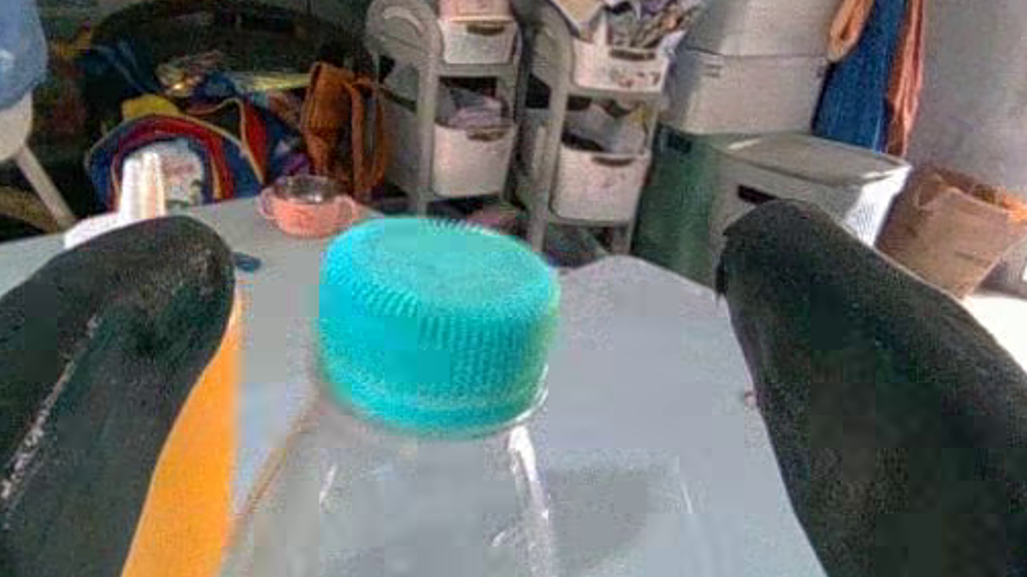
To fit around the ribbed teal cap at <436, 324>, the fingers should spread 3 cm.
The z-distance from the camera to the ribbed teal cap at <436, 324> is 9 cm.
